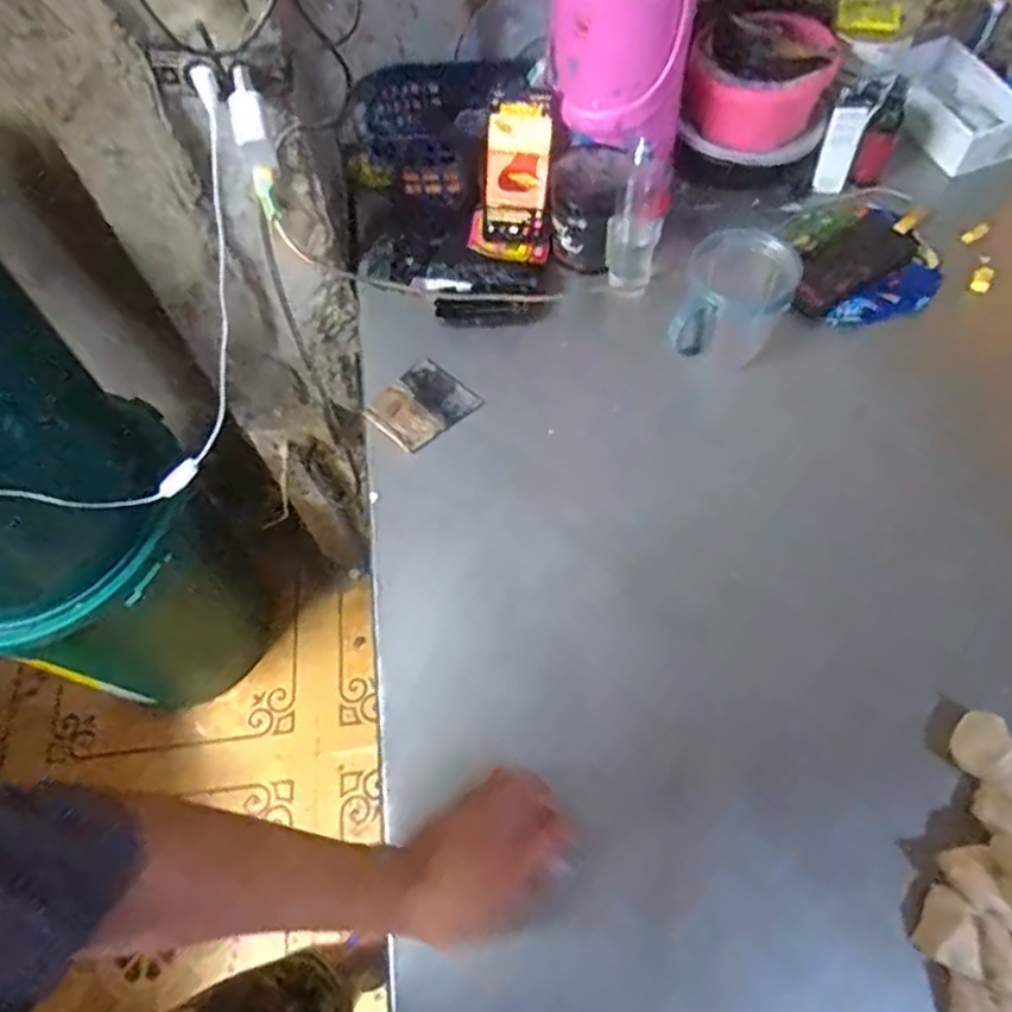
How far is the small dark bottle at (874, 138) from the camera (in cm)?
88.7
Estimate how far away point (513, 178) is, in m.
0.85
